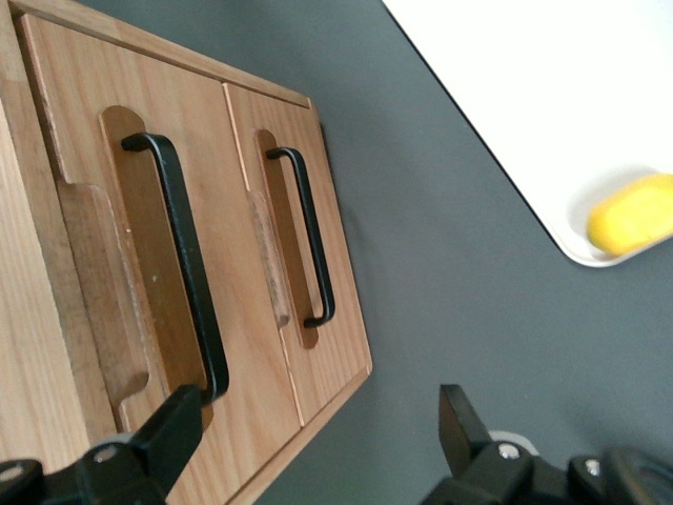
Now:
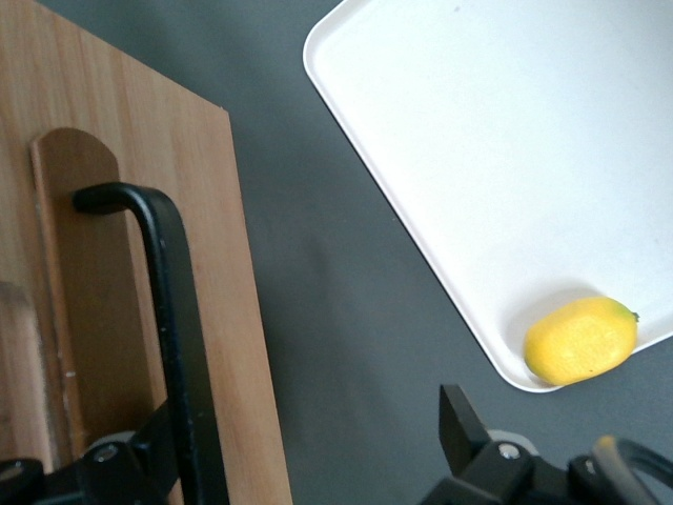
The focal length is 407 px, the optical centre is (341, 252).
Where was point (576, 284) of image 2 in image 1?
[638, 167]
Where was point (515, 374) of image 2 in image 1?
[579, 252]
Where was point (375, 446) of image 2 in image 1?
[453, 325]
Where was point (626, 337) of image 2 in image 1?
out of view
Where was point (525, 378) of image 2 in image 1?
[587, 255]
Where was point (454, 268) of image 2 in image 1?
[522, 163]
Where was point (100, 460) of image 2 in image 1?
on the gripper
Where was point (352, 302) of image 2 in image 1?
[429, 203]
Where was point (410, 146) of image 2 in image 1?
[478, 55]
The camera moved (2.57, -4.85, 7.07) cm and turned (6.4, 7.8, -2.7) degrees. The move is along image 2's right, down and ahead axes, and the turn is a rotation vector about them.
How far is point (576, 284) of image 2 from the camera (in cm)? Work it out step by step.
In image 1: (638, 167)
Lens distortion: small
Without the rotation = (638, 167) rotated by (-6.4, -7.8, 2.7) degrees = (559, 230)
Shift in y = 230 - 284 = -54 px
Pixels from centre = 230 - 252 = -22 px
Depth = (focal length * move down - pixels from centre * move ahead) / shift = (407 * (-4.85) - (-22) * 7.07) / (-54) = (-1973.95 - (-155.54)) / (-54) = -1818.41 / (-54) = 33.7 cm
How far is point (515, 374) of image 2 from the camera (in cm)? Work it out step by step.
In image 1: (579, 252)
Lens distortion: small
Without the rotation = (579, 252) rotated by (-6.4, -7.8, 2.7) degrees = (510, 306)
Shift in y = 306 - 374 = -68 px
Pixels from centre = 306 - 252 = 54 px
Depth = (focal length * move down - pixels from centre * move ahead) / shift = (407 * (-4.85) - 54 * 7.07) / (-68) = (-1973.95 - 381.78) / (-68) = -2355.73 / (-68) = 34.6 cm
